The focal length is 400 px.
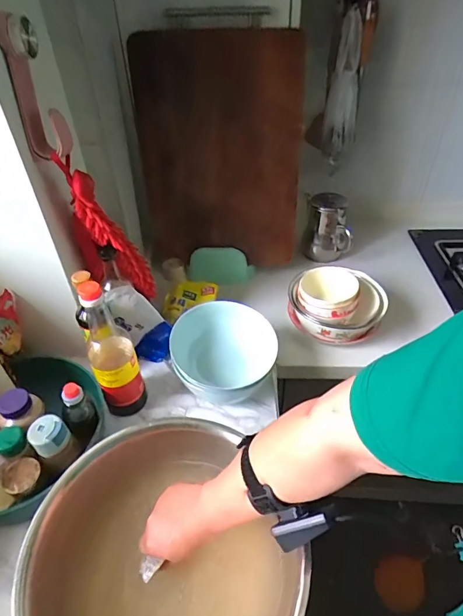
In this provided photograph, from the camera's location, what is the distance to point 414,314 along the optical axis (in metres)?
0.952

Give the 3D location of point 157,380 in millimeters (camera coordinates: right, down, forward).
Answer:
(-146, 143, 789)

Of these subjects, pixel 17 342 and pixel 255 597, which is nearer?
pixel 255 597

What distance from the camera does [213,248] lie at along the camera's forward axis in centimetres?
99.6

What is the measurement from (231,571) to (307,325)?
1.526 ft

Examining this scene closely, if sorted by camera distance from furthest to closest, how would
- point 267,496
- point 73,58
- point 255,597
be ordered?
1. point 73,58
2. point 255,597
3. point 267,496

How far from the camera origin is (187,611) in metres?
0.488

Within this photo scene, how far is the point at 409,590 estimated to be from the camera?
1135 mm

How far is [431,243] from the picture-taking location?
1.153 meters

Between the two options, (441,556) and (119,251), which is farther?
(441,556)

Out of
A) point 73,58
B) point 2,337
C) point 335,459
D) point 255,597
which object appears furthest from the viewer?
point 2,337

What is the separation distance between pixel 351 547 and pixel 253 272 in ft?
2.886

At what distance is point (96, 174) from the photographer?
0.829 meters

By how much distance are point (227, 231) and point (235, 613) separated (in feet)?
2.561

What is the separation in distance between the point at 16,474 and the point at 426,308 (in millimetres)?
892

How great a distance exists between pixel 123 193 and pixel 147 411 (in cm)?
47.8

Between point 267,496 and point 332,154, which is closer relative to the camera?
point 267,496

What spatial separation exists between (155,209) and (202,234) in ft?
0.423

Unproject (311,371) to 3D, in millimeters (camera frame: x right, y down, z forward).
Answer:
(167, 132, 831)

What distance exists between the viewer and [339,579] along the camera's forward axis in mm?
1168

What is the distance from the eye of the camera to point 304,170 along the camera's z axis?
44.13 inches

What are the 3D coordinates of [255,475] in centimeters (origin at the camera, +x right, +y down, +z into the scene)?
(2.5, 17.4, 41.4)

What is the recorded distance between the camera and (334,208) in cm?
102.7
